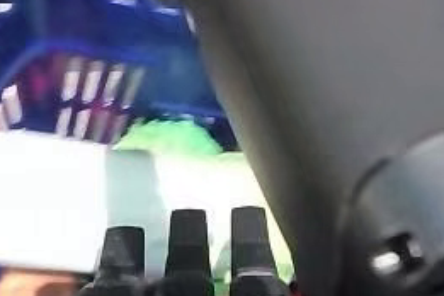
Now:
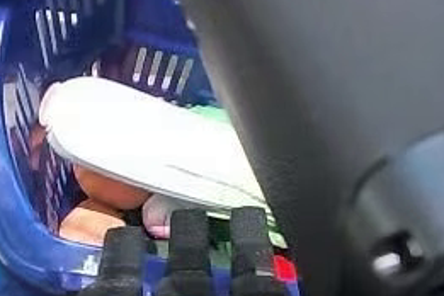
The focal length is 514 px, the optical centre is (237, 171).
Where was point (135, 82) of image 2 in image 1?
[65, 100]
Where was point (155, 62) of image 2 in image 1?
[91, 73]
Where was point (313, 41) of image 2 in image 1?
moved
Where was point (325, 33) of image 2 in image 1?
moved
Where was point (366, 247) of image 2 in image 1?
on the gripper
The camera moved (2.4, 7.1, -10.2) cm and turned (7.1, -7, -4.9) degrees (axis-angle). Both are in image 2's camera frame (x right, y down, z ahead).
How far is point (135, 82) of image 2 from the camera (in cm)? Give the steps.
Same point in image 1: (65, 100)
Lens distortion: small
With the camera's turn undone = (65, 100) rotated by (-7.1, 7, 4.9) degrees = (138, 154)
Shift in y = 154 - 82 = 72 px
Pixels from centre = 154 - 171 = -17 px
Depth = (focal length * move down - pixels from centre * move ahead) / shift = (514 * 7.1 - (-17) * (-10.2)) / 72 = (3649.4 - 173.4) / 72 = 3476 / 72 = 48.3 cm
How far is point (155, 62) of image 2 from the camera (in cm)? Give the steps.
Same point in image 1: (91, 73)
Lens distortion: small
With the camera's turn undone = (91, 73) rotated by (-7.1, 7, 4.9) degrees = (165, 131)
Shift in y = 131 - 62 = 69 px
Pixels from centre = 131 - 171 = -40 px
Depth = (focal length * move down - pixels from centre * move ahead) / shift = (514 * 7.1 - (-40) * (-10.2)) / 69 = (3649.4 - 408) / 69 = 3241.4 / 69 = 47.0 cm
